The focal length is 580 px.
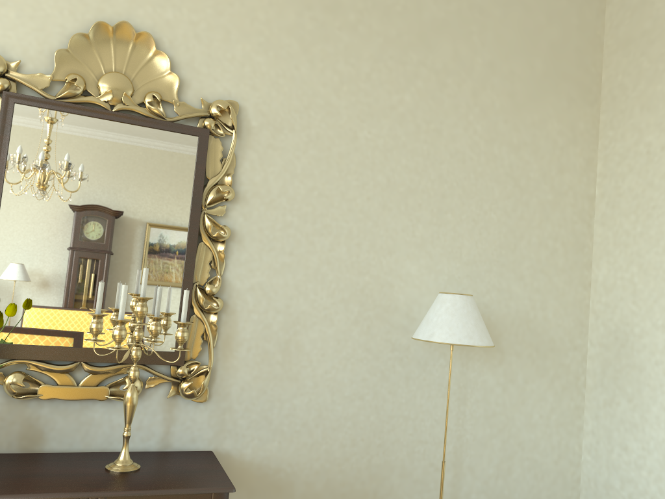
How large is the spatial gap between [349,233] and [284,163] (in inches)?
18.4

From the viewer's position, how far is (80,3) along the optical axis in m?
2.45

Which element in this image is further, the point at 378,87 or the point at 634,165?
the point at 634,165

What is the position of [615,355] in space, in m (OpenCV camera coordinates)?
(1.57, 0.59, 3.20)

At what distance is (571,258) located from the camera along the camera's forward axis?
3.37 metres

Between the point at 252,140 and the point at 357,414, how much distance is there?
1420 mm

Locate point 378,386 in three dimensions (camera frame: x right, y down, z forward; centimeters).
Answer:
(23, 68, 288)

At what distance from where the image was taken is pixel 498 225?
3191mm

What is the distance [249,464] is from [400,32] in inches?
89.5

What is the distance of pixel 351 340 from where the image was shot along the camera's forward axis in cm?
284

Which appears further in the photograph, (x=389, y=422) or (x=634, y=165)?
(x=634, y=165)

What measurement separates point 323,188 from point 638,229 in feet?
5.79

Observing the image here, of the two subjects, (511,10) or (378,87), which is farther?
(511,10)

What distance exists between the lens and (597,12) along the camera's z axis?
3532 mm

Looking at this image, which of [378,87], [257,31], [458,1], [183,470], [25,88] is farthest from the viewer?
[458,1]

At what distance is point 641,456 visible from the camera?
2979mm

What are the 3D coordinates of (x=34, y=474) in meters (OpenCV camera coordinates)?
(-1.04, 0.79, 2.02)

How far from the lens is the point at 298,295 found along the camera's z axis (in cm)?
275

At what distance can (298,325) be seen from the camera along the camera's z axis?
108 inches

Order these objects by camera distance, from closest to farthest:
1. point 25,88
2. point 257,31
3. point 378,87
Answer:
1. point 25,88
2. point 257,31
3. point 378,87

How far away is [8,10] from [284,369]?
192cm

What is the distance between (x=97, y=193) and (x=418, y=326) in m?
1.66

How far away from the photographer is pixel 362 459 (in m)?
2.83
